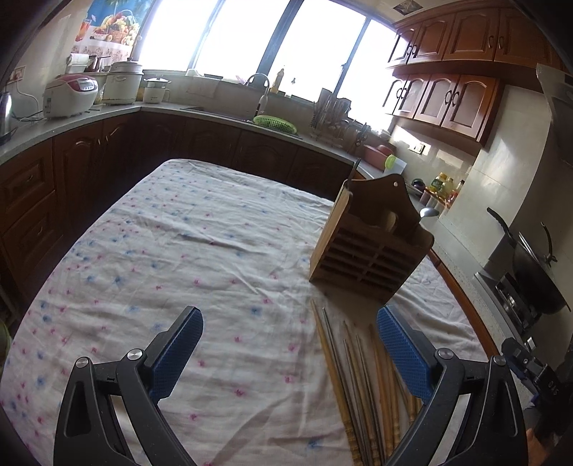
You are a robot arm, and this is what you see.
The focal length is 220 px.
- which one is more distant the desk at 179,250 or the spot at pixel 113,181
- the spot at pixel 113,181
- which one is more distant the spot at pixel 325,410 or the spot at pixel 138,267
- the spot at pixel 138,267
- which one is more distant the spot at pixel 316,227 or the spot at pixel 149,205
- the spot at pixel 316,227
- which one is more distant the spot at pixel 259,67 or the spot at pixel 138,104
- the spot at pixel 259,67
- Next, the distance between the spot at pixel 325,410 and the desk at 179,250.
- 283 mm
- Work out how far the spot at pixel 113,181 is from the spot at pixel 316,227.
- 1189 mm
